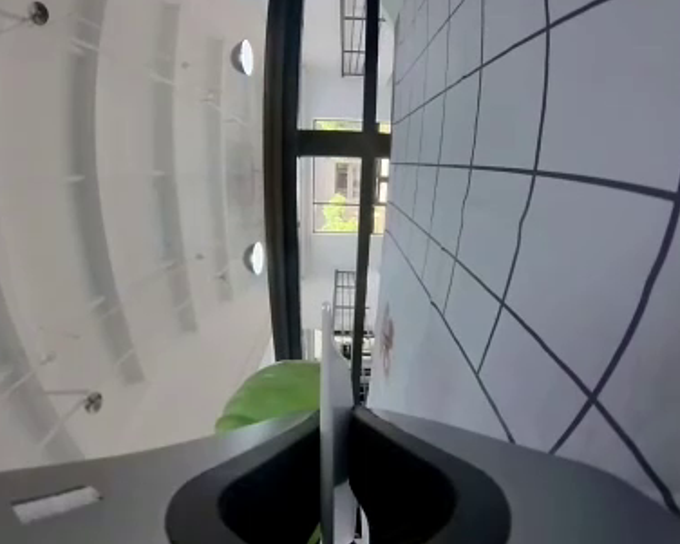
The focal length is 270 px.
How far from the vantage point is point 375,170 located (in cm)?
60.1

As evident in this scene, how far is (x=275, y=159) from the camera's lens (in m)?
0.583

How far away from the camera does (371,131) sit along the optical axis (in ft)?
1.856

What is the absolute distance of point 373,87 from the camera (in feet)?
1.783

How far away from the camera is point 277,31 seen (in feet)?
1.596

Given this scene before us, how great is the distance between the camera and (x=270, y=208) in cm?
62.0
